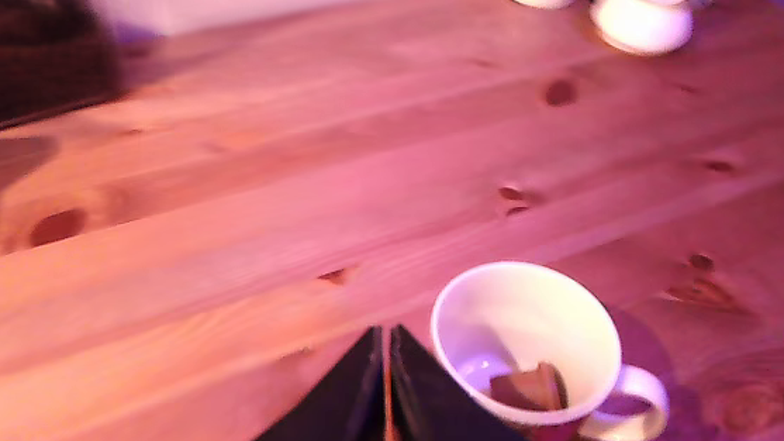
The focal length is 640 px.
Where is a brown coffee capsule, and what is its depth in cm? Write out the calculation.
Position in the image: (538, 389)
Endpoints: (491, 393), (562, 384)
Size in the image = sqrt((562 - 491)^2 + (393 - 384)^2) = 72 px
Physical size ≈ 3.6 cm
Distance from the camera = focal length * physical size / size in the image = 640 * 3.6 / 72 = 32.0 cm
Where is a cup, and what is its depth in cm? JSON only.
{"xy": [510, 316], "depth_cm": 32.4}
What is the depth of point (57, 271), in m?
0.408
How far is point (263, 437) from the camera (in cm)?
8.9
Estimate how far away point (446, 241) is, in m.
0.429
